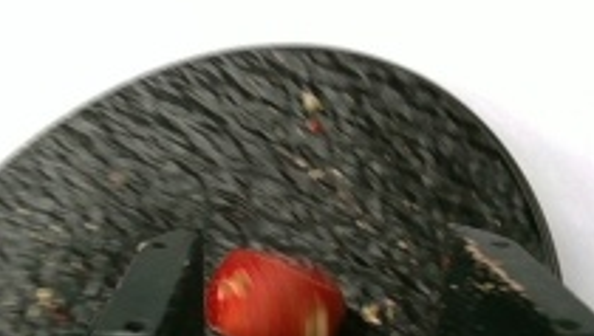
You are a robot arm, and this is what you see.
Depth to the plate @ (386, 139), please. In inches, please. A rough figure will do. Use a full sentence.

The plate @ (386, 139) lies at roughly 7 inches from the camera.

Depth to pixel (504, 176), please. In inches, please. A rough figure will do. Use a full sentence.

Pixel (504, 176) lies at roughly 6 inches from the camera.

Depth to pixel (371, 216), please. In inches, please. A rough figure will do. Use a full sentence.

Pixel (371, 216) lies at roughly 6 inches from the camera.

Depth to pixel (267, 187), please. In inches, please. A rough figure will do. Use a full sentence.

Pixel (267, 187) lies at roughly 7 inches from the camera.

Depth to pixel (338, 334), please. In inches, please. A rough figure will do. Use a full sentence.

Pixel (338, 334) lies at roughly 6 inches from the camera.

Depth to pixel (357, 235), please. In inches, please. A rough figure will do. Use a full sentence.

Pixel (357, 235) lies at roughly 6 inches from the camera.

